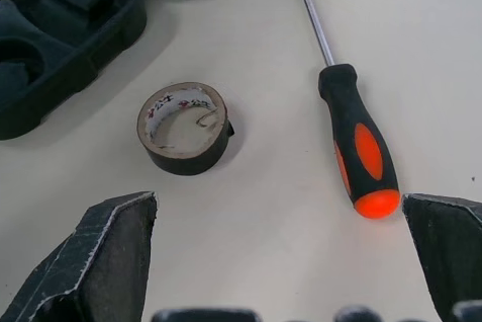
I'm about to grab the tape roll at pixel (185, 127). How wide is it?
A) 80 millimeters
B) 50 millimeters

B

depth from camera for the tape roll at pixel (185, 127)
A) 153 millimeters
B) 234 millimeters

B

